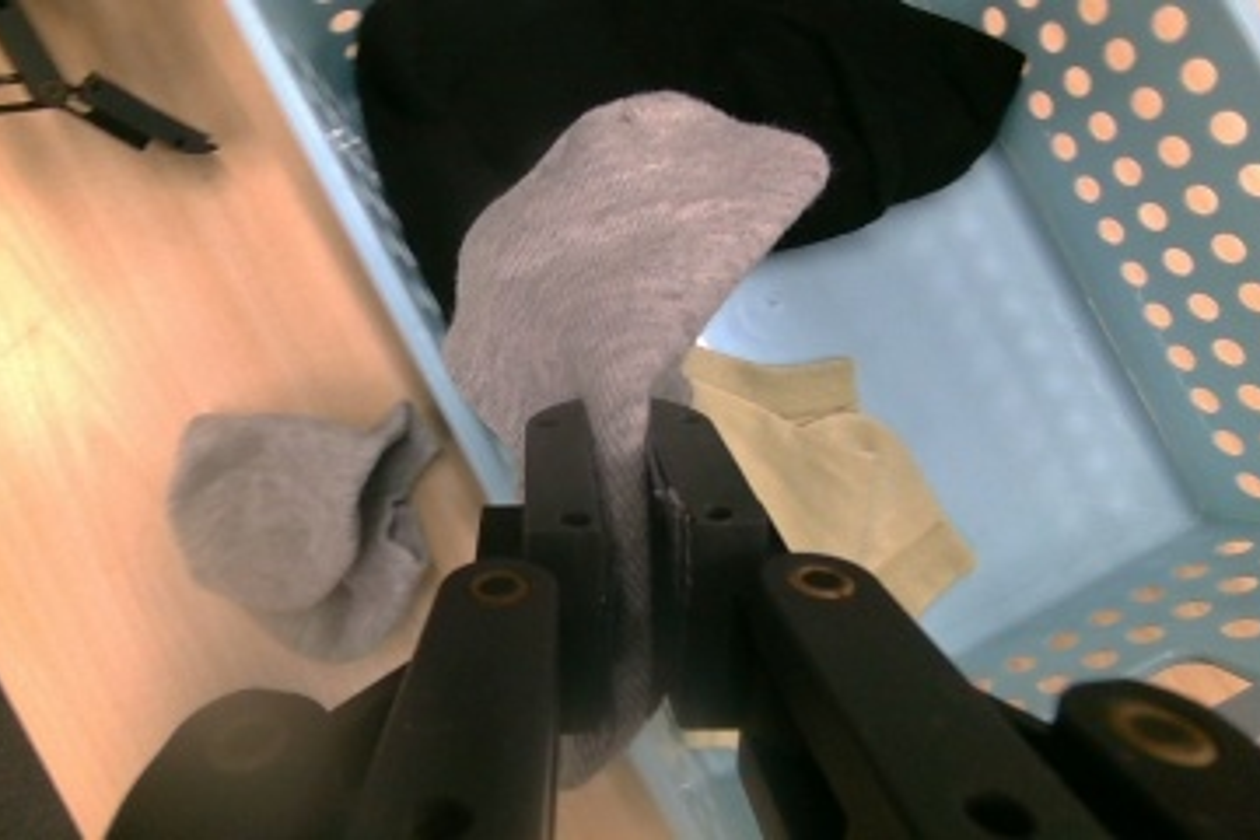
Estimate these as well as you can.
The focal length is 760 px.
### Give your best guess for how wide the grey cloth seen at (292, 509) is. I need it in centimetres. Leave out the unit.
7.8

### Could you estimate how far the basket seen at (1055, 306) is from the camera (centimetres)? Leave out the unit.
25.8

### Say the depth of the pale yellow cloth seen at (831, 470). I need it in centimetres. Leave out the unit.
25.0

